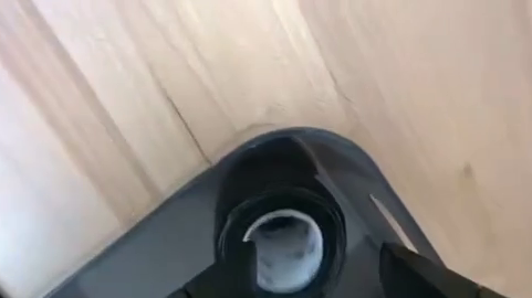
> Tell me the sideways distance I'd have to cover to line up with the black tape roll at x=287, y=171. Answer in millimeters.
left by 12mm
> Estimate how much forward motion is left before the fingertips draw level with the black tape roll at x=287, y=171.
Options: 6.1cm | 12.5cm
6.1cm
